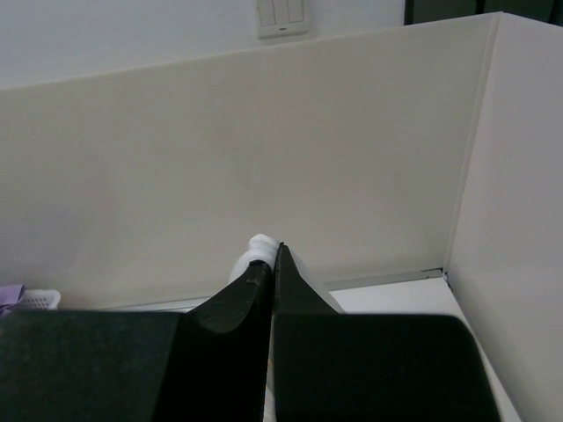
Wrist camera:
the point at (116, 212) or the point at (305, 50) nearer camera	point at (305, 50)
sensor-to-point at (274, 20) distance (millimeters)	548
3D dist the point at (305, 50) to the point at (299, 128) (millimeters)	129
the point at (489, 36) distance from lens (millimeters)	535
